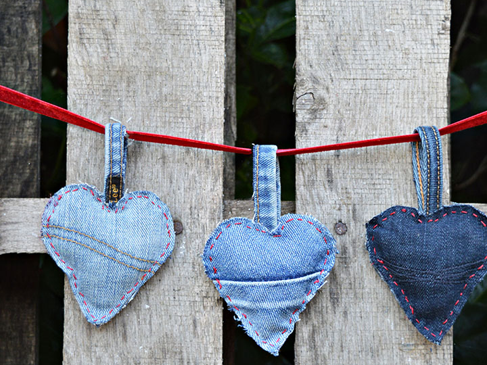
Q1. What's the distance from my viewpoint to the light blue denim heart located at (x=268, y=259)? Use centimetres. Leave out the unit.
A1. 60.0

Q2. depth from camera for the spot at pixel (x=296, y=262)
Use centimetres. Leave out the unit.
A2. 59.9

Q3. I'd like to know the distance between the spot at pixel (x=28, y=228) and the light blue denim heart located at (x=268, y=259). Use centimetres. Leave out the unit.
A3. 15.6

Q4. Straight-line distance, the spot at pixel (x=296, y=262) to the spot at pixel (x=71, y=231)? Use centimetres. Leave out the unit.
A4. 14.3

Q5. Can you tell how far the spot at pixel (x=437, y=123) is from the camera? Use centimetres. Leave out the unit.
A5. 62.1

